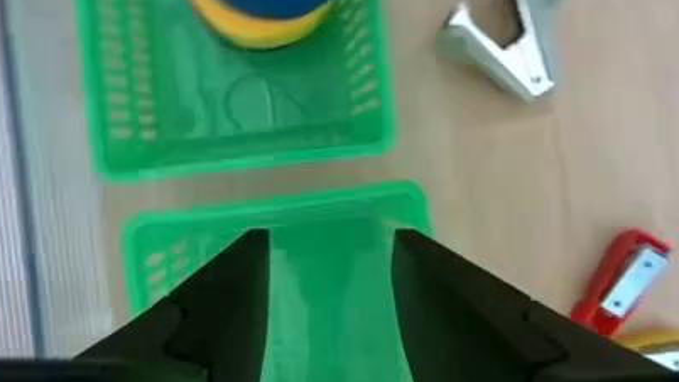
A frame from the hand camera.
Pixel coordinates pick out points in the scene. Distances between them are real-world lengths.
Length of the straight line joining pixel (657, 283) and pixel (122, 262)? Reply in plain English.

About 25.2 centimeters apart.

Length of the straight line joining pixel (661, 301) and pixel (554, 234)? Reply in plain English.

About 5.7 centimeters apart.

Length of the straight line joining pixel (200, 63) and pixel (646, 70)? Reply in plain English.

About 20.9 centimeters apart.

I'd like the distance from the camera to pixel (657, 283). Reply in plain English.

Approximately 27.1 centimeters.

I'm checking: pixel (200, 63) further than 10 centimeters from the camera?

Yep

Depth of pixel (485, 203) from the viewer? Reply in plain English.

26.6 centimeters or so.

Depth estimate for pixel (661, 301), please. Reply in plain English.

That's 27.2 centimeters.

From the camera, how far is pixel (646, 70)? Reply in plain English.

Depth: 26.7 centimeters.

